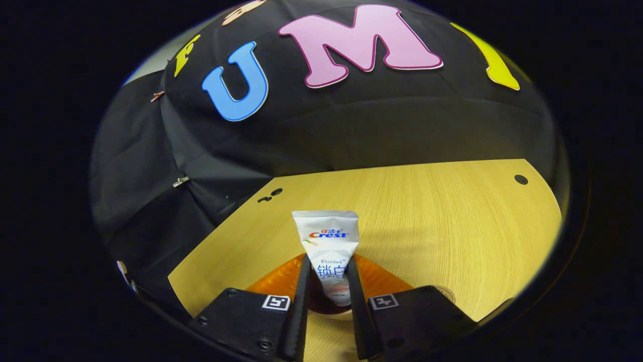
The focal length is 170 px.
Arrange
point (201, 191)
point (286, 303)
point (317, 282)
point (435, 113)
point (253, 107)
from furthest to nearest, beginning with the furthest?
point (201, 191), point (253, 107), point (435, 113), point (317, 282), point (286, 303)

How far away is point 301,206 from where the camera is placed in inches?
18.35

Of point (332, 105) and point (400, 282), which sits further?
point (332, 105)

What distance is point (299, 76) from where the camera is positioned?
0.347 m

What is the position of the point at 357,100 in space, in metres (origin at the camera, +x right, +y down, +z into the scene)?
(0.094, -0.256, 0.365)

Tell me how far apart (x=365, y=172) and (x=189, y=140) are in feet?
3.082

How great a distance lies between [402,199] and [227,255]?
49.2 cm

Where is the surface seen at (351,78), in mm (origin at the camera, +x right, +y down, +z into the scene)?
(75, -308, 321)

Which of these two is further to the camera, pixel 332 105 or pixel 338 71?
pixel 332 105

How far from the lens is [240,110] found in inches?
18.31

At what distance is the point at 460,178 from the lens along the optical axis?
1.006 feet

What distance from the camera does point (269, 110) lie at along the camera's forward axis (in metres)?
0.460

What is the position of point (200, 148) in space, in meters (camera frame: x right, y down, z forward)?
(-0.674, -0.235, 0.683)

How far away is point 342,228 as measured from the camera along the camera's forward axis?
0.424 feet

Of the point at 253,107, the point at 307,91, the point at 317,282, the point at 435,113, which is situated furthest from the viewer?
the point at 253,107

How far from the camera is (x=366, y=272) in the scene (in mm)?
104

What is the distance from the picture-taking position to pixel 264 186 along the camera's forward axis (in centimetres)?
74.0

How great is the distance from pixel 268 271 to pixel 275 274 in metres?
0.217

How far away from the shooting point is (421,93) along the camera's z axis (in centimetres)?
28.5

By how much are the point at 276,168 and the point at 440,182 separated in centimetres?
60.4

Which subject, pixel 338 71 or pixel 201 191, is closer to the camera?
pixel 338 71

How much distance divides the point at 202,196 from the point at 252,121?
0.637 meters

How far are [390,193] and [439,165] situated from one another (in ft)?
0.684
